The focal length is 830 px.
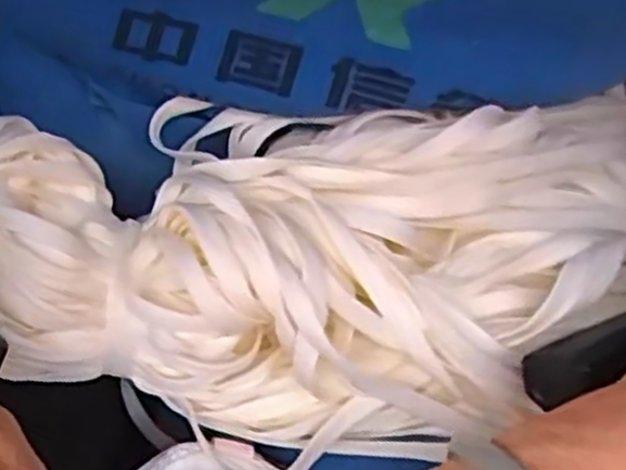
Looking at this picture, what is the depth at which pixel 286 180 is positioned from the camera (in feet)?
1.022

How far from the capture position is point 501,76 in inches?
13.09

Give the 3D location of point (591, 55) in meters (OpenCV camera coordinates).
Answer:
(0.092, -0.062, 0.321)

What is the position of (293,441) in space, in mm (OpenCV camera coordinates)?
(-9, 77, 317)

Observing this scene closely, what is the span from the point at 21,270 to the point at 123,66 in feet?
0.304

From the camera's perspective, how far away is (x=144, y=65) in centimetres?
31.4

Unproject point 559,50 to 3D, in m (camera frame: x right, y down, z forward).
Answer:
(0.081, -0.065, 0.321)

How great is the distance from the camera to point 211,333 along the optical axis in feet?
0.960

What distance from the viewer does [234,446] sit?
1.038ft

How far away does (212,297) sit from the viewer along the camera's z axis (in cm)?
28.2

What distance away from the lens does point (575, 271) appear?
12.39 inches

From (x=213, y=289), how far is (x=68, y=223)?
6.7cm

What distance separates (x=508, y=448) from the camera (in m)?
0.247

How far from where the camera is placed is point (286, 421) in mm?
319

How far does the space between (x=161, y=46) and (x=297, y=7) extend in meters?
0.052

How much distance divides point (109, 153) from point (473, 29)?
15.1 cm
